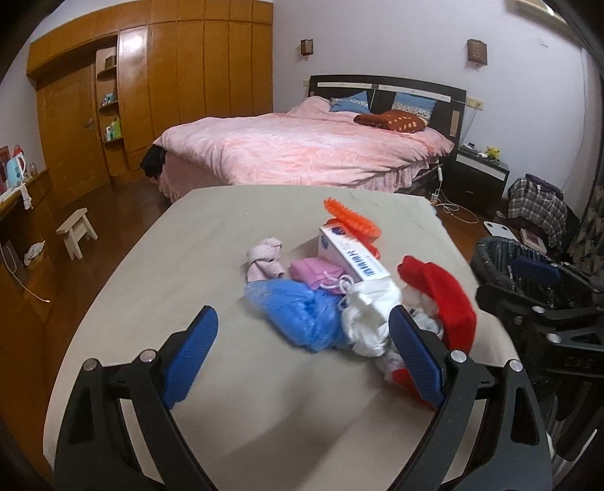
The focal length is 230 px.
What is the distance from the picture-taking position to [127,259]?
308 mm

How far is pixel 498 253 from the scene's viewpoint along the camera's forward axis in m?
0.357

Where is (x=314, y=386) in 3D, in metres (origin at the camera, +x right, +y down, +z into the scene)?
(0.009, 0.120, 0.175)

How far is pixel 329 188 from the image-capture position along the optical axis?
1.669ft

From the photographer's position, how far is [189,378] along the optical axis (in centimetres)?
7.3

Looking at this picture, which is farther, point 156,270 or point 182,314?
point 156,270

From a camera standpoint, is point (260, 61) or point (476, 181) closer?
point (476, 181)

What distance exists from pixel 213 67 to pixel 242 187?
3061 millimetres

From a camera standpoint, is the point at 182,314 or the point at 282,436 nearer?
the point at 282,436

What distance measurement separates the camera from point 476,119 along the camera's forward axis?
1424 millimetres

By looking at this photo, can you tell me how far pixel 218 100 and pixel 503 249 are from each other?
342.2 cm

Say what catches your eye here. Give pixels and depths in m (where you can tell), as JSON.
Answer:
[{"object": "pink bed", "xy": [302, 151], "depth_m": 0.732}, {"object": "white wad", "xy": [370, 306], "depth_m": 0.163}, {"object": "blue plastic bag", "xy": [298, 310], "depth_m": 0.205}, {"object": "wardrobe", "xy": [170, 87], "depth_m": 2.007}, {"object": "beige table", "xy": [211, 242], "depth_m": 0.346}, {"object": "small stool", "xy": [76, 230]}]

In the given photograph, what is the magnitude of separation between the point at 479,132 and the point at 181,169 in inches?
93.22

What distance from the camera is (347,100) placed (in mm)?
2061

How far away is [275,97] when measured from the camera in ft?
10.184

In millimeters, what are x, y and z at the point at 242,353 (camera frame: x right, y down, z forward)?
(-58, 100, 200)

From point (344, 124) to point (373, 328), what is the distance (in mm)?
1595

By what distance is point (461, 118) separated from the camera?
1.503 m
